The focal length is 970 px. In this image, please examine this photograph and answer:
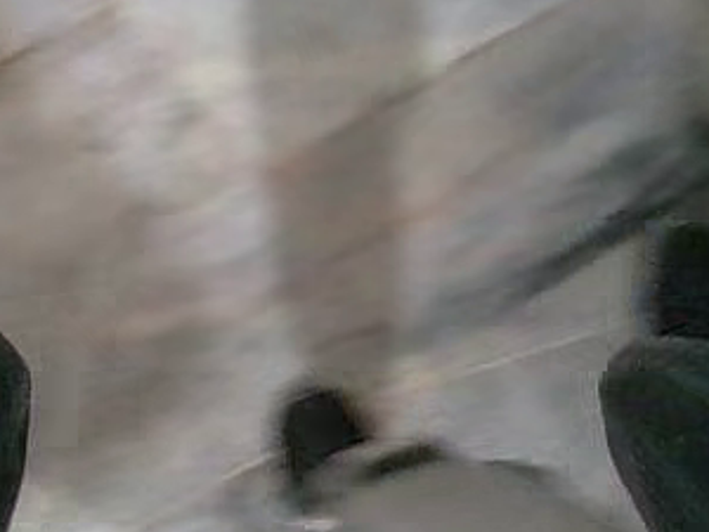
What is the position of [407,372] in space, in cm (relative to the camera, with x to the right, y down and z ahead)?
(3.3, 6.7, 60.5)

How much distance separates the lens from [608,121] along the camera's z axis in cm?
63.0

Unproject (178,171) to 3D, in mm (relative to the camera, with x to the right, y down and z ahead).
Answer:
(-108, -57, 591)

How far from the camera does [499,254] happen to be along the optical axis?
0.614 meters

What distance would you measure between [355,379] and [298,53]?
0.204 meters

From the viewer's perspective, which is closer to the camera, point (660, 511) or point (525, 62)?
point (660, 511)

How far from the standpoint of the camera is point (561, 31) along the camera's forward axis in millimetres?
627

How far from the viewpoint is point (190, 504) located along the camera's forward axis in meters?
0.585

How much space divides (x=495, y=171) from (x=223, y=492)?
262 mm

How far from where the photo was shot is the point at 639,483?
0.099 meters

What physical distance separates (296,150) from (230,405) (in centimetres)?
16.3

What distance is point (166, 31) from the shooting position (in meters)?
0.592

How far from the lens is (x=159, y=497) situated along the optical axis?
582mm

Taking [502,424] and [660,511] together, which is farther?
[502,424]

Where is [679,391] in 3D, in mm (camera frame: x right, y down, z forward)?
(30, 12, 91)

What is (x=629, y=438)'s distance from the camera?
99 mm

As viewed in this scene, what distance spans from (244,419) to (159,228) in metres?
0.129

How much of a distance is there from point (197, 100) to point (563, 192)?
235mm

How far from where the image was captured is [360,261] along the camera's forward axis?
0.603m

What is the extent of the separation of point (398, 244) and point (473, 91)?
10.6 cm

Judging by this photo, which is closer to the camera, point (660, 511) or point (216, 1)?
point (660, 511)
